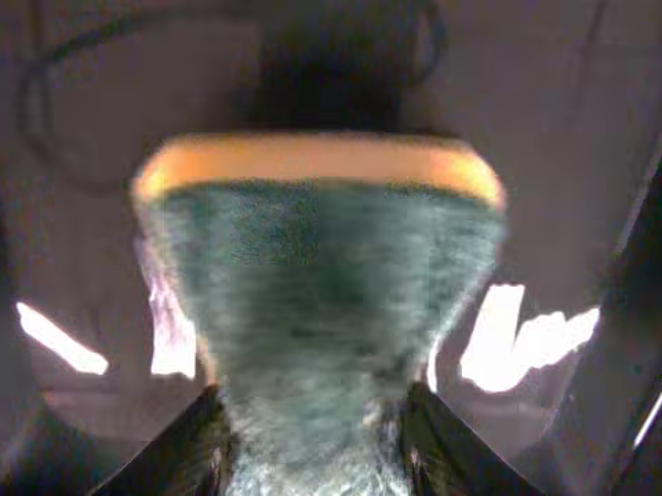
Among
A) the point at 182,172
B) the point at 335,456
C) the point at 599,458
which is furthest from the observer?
the point at 599,458

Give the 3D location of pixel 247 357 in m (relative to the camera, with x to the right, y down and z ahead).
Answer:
(-0.014, 0.018, 0.075)

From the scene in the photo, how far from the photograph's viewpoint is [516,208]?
0.093 metres

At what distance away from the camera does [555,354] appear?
10.9 centimetres

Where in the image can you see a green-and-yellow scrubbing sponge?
[319,276]

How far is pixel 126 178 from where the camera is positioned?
0.291 feet

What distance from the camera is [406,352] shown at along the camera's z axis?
7.5 cm

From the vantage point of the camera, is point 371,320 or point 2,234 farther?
point 2,234

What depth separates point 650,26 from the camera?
0.258 feet

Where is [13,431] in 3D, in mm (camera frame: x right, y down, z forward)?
(-87, 50, 118)

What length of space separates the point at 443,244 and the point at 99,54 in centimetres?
6.9

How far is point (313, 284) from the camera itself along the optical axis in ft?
0.224

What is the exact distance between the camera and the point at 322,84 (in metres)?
0.082

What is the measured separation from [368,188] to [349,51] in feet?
0.104

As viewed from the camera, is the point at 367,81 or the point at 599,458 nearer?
the point at 367,81

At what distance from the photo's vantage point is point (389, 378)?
0.078 metres

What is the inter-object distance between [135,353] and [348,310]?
0.065 meters

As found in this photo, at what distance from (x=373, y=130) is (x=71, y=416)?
10.8 cm
